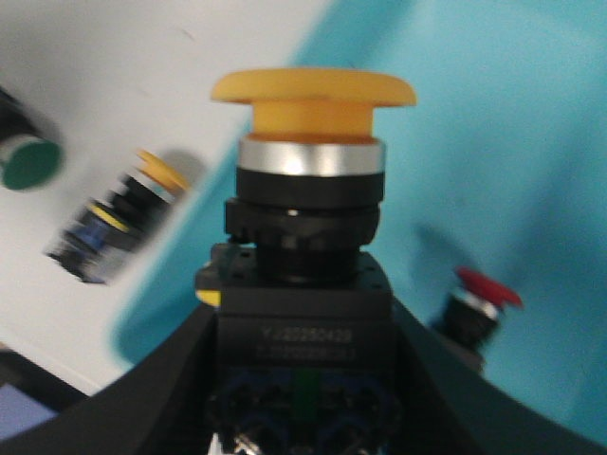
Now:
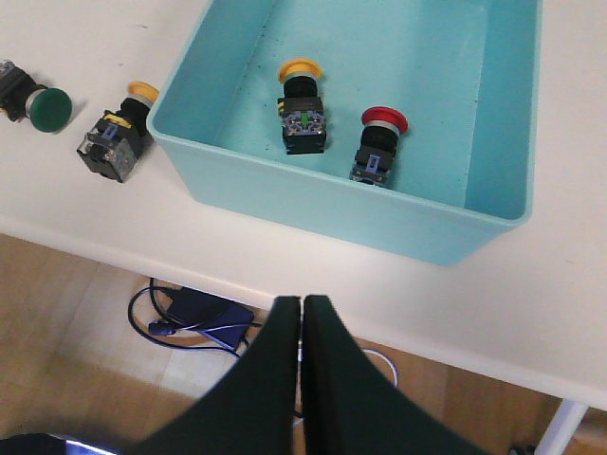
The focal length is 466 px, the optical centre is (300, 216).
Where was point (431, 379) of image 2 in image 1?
hidden
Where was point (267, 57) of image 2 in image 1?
hidden
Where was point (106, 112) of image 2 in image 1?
[96, 203]
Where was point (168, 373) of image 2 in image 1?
hidden
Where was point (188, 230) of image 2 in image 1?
hidden
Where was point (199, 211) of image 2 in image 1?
hidden
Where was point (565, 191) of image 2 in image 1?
out of view
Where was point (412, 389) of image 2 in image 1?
hidden
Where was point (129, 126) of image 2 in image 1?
[121, 230]
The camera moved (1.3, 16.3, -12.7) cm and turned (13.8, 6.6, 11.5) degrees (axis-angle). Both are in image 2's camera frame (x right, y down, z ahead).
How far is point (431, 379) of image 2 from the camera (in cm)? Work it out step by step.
Same point in image 1: hidden, so can't triangulate
Depth ≈ 109.6 cm
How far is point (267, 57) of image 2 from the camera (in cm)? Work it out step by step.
Same point in image 1: hidden, so can't triangulate
Depth ≈ 44.7 cm
